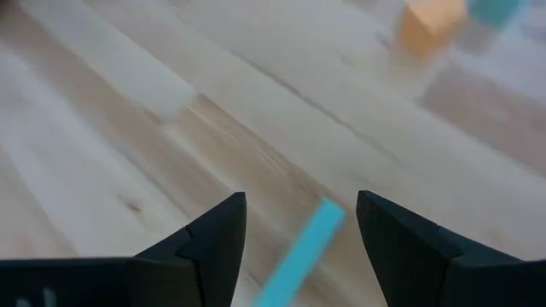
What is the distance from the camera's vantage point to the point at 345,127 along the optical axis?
0.203 metres

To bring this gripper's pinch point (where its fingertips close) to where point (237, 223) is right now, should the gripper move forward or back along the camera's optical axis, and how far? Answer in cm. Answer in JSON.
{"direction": "back", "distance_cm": 2.0}

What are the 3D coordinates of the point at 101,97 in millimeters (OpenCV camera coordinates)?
(-158, -53, 249)

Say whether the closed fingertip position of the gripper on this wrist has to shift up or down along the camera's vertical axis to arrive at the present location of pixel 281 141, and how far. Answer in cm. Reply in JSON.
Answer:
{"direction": "up", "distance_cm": 3.0}

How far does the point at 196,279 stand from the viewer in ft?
0.195

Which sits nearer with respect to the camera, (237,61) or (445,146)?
(445,146)

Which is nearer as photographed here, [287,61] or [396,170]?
[396,170]

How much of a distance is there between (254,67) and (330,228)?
14.5cm

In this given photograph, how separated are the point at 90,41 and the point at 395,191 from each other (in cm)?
31.0

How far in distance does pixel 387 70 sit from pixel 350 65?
0.028m

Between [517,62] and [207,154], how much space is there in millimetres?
236

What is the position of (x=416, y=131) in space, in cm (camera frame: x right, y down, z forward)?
(9.9, -1.7, 19.4)

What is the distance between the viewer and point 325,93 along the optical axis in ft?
0.701

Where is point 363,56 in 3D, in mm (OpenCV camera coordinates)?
(69, -79, 217)

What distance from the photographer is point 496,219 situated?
0.170 m

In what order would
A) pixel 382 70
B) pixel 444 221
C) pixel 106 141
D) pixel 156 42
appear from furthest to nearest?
pixel 156 42, pixel 106 141, pixel 382 70, pixel 444 221

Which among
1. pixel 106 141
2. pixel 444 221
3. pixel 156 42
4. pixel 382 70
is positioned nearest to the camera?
pixel 444 221

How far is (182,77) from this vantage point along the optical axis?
240 mm

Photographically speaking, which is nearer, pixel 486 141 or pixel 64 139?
pixel 486 141

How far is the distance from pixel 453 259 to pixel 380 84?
174 mm

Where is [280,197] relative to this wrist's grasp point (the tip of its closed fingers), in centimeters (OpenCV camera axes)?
(-0.7, 1.0, 8.6)

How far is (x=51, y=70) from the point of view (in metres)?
0.269

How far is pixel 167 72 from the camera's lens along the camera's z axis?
9.63 inches

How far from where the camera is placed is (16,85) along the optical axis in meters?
0.270

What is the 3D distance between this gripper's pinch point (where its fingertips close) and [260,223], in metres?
0.090

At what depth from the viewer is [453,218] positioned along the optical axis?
17.4 cm

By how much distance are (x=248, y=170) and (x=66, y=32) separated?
0.820 ft
